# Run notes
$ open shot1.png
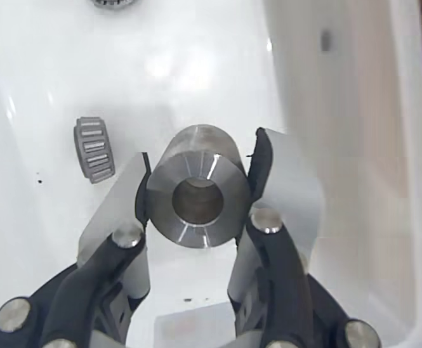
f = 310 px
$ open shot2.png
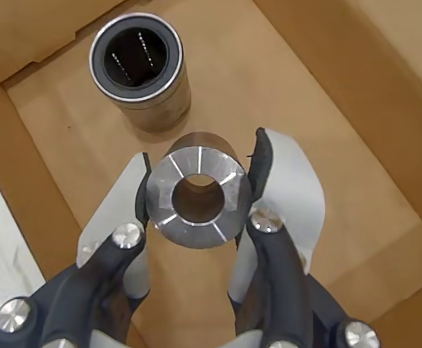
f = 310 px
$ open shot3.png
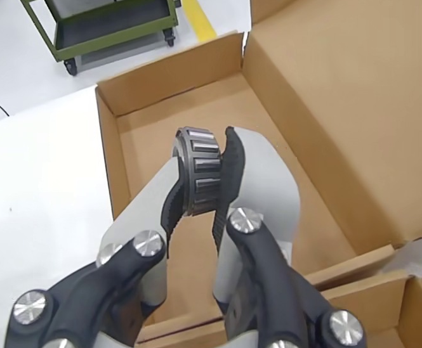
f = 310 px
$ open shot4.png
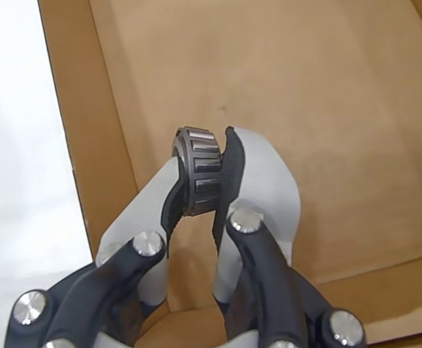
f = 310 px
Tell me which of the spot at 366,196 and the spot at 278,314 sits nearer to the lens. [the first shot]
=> The spot at 278,314.
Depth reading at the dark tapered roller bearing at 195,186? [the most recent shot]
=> About 117 mm.
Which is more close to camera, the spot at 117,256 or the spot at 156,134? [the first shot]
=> The spot at 117,256.
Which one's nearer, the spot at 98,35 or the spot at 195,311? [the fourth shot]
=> The spot at 195,311.
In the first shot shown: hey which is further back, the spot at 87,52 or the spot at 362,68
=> The spot at 87,52.
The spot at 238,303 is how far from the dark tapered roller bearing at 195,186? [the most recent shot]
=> About 46 mm.
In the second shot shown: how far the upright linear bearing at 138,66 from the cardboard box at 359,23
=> About 122 mm.
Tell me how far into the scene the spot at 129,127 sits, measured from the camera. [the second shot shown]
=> About 217 mm.
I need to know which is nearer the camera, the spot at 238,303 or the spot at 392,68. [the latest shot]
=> The spot at 238,303.
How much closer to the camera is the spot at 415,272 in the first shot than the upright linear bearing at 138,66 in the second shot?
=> 57 mm.
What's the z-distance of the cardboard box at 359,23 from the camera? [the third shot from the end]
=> About 150 mm.
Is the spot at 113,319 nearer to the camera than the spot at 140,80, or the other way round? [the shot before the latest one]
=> The spot at 113,319.
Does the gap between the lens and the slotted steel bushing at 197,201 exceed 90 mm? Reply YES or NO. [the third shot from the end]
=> YES.
